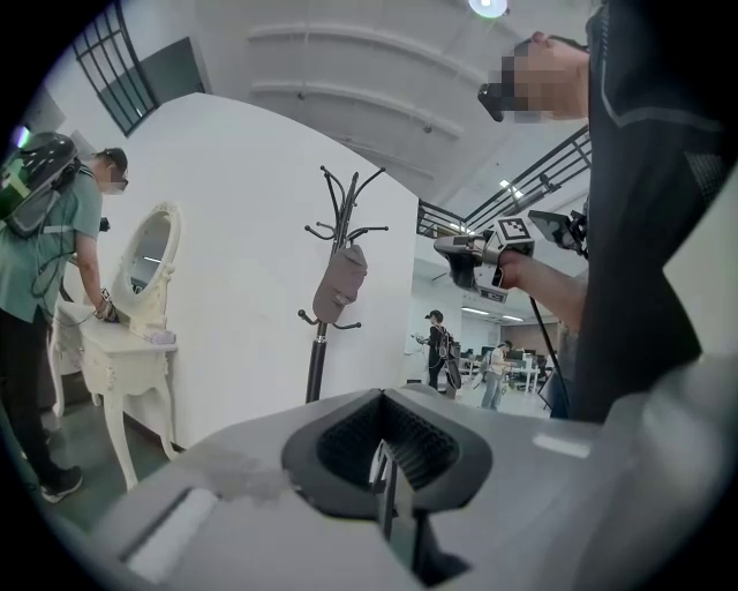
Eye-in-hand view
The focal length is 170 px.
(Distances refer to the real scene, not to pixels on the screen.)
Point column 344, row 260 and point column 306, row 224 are 0.573 m apart.
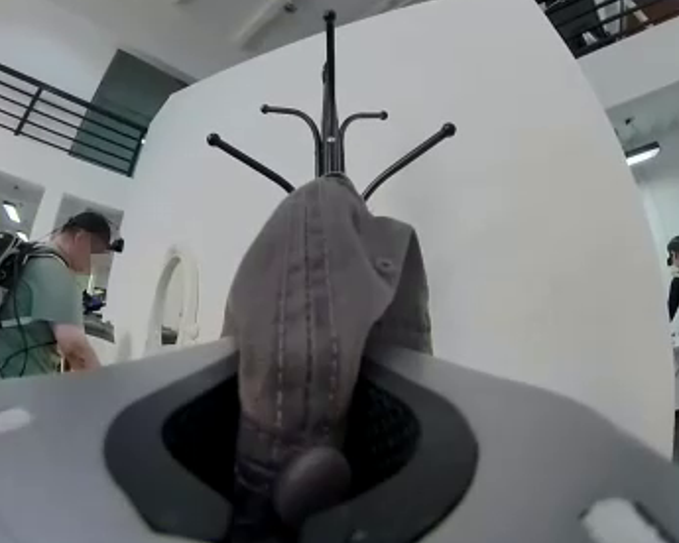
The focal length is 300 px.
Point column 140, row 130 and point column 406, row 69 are 4.281 m apart.
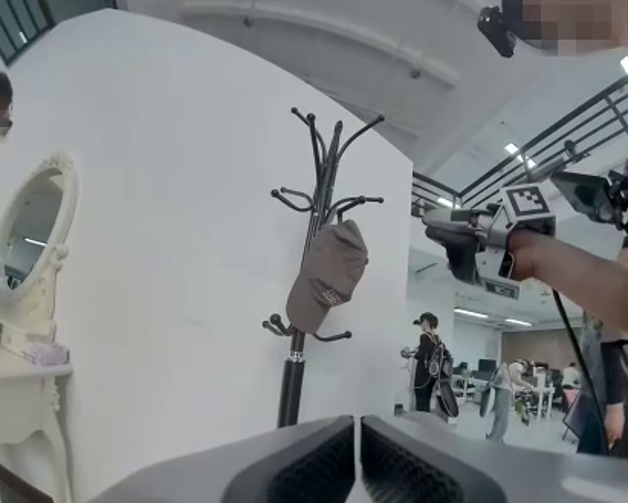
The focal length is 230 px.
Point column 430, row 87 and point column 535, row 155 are 2.674 m apart.
